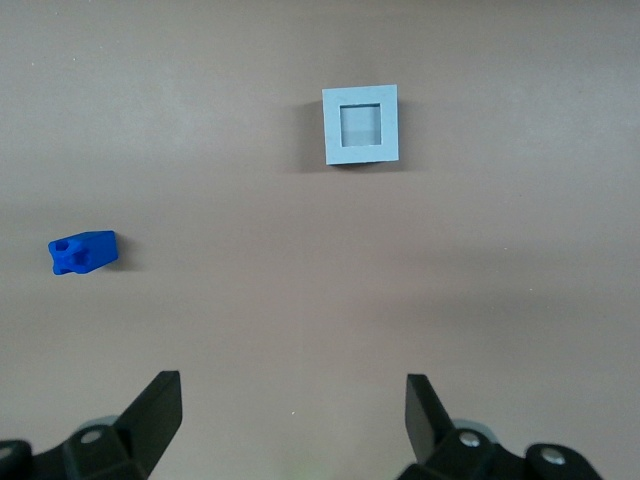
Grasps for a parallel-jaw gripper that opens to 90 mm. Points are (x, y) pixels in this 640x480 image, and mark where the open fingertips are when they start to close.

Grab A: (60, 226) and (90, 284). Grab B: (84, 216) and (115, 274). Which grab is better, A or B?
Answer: A

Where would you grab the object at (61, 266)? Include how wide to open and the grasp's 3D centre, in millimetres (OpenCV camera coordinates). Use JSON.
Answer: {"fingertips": [[76, 230], [83, 275]], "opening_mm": 63, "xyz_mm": [-333, 18, 520]}

